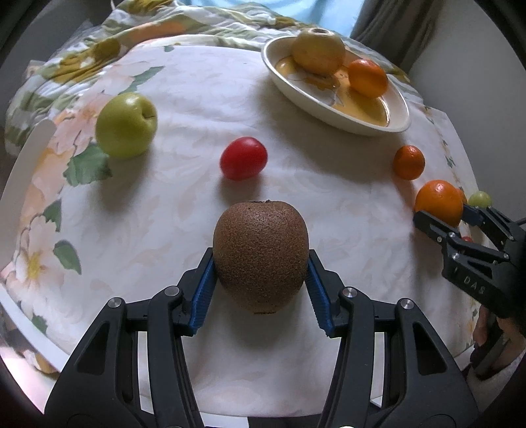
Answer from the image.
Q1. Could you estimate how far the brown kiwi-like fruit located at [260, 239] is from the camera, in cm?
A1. It's about 9.3 centimeters away.

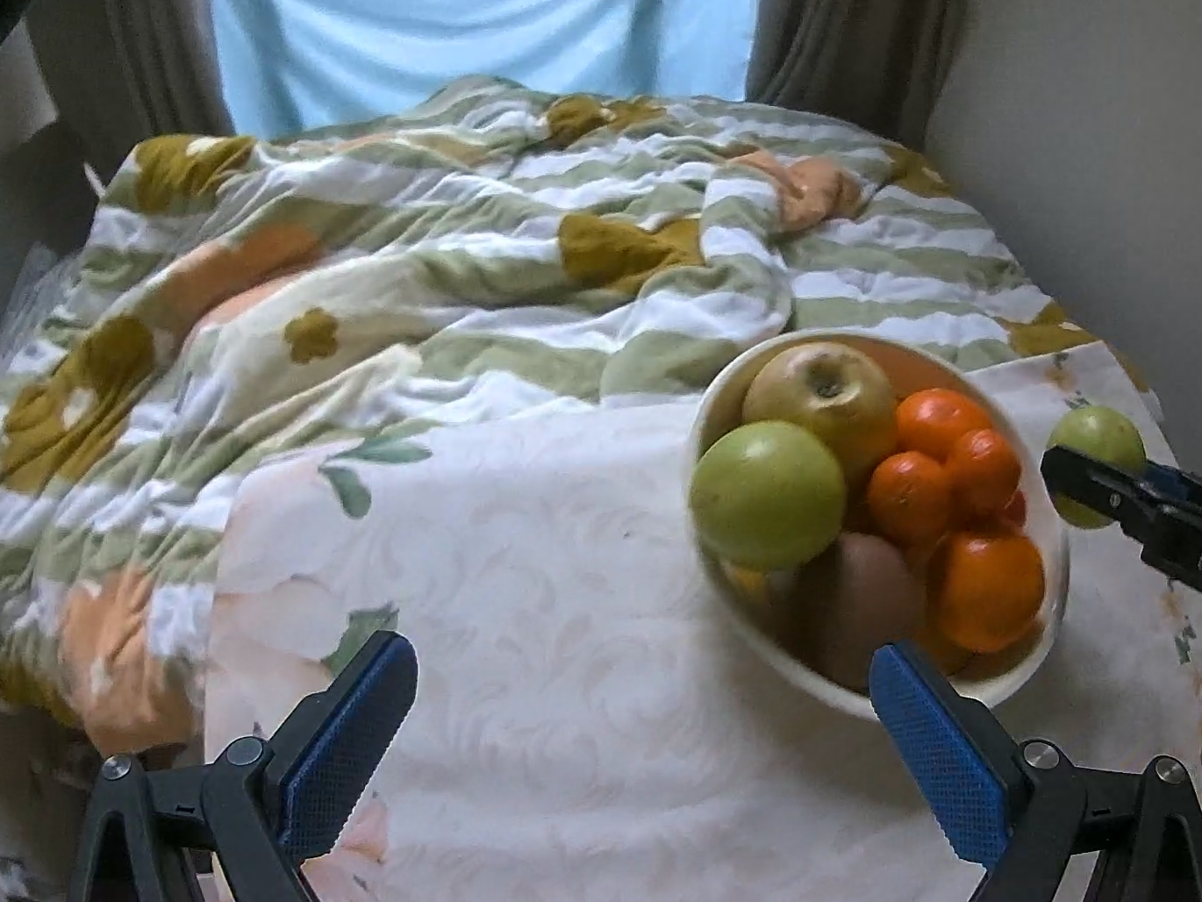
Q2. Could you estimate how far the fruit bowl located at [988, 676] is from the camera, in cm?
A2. It's about 18.7 centimeters away.

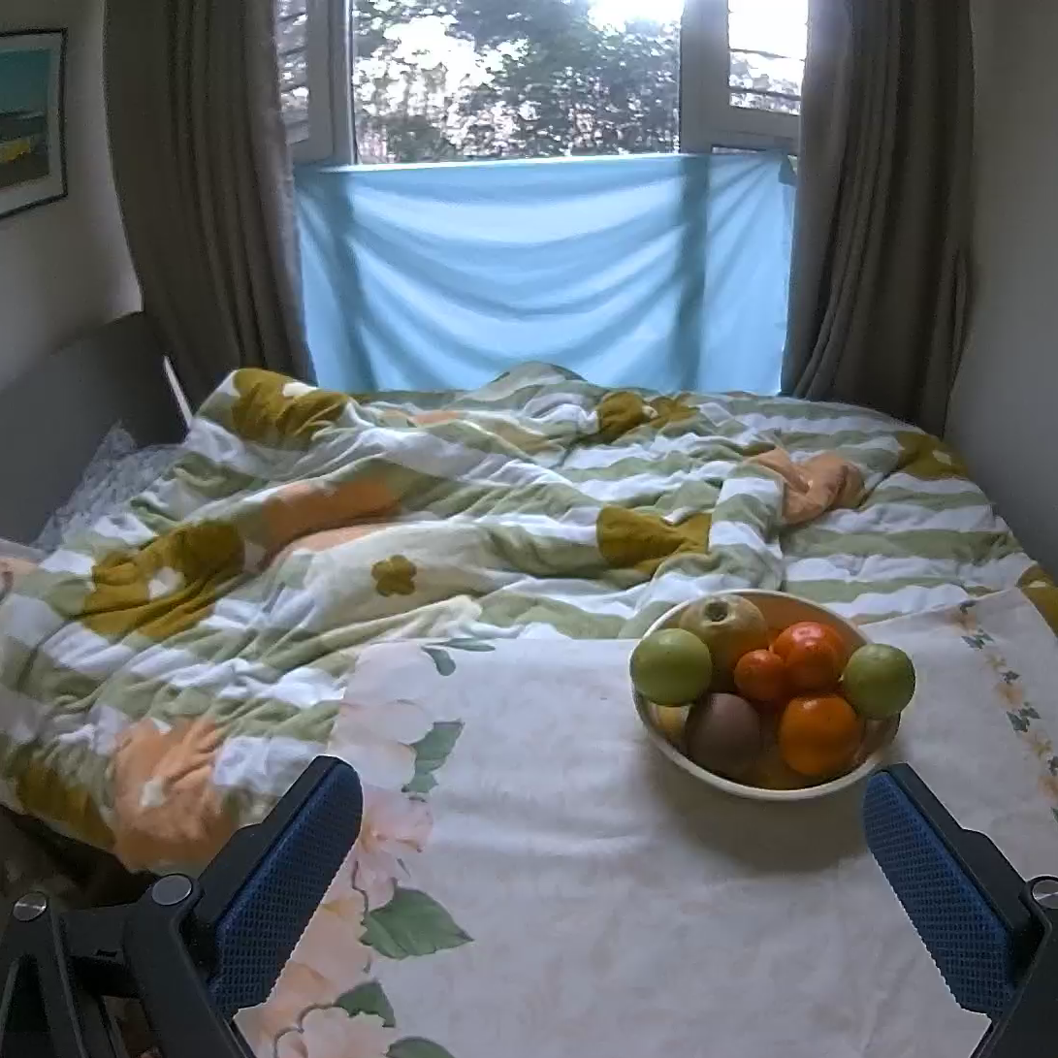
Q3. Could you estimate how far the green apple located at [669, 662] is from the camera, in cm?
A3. It's about 38.7 centimeters away.

